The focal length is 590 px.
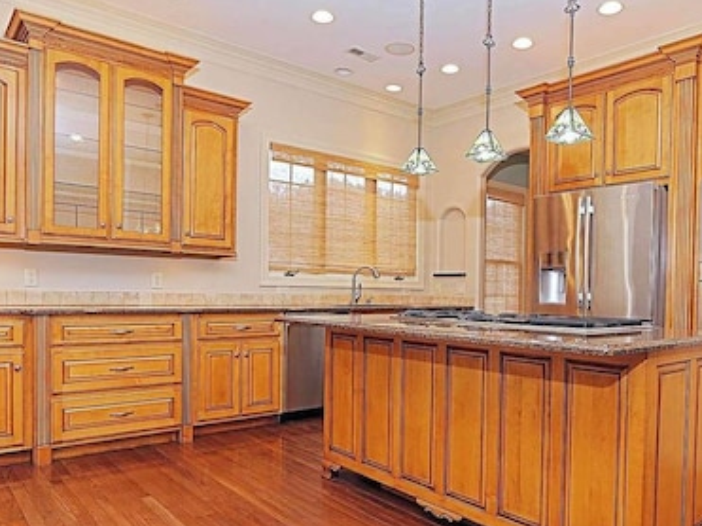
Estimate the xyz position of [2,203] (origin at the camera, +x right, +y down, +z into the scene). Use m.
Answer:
(-2.02, -0.33, 3.82)

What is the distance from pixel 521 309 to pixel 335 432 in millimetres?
2401

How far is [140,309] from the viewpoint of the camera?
13.2 feet

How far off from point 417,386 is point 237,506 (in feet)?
3.47

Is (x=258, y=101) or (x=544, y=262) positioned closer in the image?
(x=544, y=262)

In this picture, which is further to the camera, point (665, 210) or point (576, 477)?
point (665, 210)

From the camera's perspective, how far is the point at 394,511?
2717 millimetres

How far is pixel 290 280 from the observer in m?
5.40

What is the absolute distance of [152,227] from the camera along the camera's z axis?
435 cm

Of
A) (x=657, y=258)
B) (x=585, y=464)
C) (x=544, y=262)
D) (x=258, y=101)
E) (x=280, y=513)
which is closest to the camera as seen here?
(x=585, y=464)

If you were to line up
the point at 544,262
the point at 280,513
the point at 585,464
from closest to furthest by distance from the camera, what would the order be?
1. the point at 585,464
2. the point at 280,513
3. the point at 544,262

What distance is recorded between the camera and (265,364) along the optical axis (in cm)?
456

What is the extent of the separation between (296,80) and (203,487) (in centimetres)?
368

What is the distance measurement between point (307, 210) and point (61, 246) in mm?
2097

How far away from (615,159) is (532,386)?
2.67 meters

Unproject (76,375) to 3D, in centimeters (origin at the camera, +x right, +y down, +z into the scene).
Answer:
(-164, 70, 380)

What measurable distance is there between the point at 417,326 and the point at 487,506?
0.80 metres

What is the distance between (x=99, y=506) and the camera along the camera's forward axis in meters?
2.92

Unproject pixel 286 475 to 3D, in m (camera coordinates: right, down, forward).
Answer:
(-0.35, 1.20, 3.32)

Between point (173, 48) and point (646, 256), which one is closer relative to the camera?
point (646, 256)

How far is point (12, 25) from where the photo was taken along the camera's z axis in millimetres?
4039

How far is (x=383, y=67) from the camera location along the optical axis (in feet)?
17.5

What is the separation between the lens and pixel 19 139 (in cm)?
388
